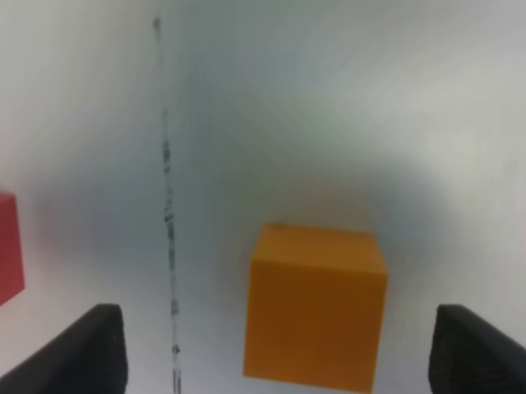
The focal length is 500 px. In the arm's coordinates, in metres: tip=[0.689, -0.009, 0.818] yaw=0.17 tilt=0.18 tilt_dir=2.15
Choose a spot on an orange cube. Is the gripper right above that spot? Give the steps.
Orange cube: at (316, 308)
Spot straight below the gripper: (284, 288)
Offset right in the image ≈ 0.010 m
Offset up in the image ≈ -0.007 m
Image right, in the arm's axes = (cos(yaw), sin(yaw)) = (cos(0.17), sin(0.17)) = (0.986, 0.169)
Image up, in the arm's axes = (-sin(yaw), cos(yaw)) = (-0.169, 0.986)
Move = offset right × image right + offset up × image up = 0.010 × (0.986, 0.169) + (-0.007) × (-0.169, 0.986) = (0.011, -0.005) m
New position = tip + move = (0.689, -0.009) + (0.011, -0.005) = (0.700, -0.014) m
Length of the move = √(0.011² + (-0.005)²) = 0.012 m
Lined up (within 0.02 m)? 0.012 < 0.02, so yes
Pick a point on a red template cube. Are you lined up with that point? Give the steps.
Red template cube: at (7, 247)
Spot straight below the gripper: (284, 288)
Offset right in the image ≈ -0.104 m
Offset up in the image ≈ -0.002 m
Image right, in the arm's axes = (cos(yaw), sin(yaw)) = (cos(0.17), sin(0.17)) = (0.986, 0.169)
Image up, in the arm's axes = (-sin(yaw), cos(yaw)) = (-0.169, 0.986)
Move = offset right × image right + offset up × image up = -0.104 × (0.986, 0.169) + (-0.002) × (-0.169, 0.986) = (-0.102, -0.020) m
New position = tip + move = (0.689, -0.009) + (-0.102, -0.020) = (0.587, -0.029) m
Length of the move = √((-0.102)² + (-0.020)²) = 0.104 m
Lined up (within 0.02 m)? 0.104 ≥ 0.02, so no
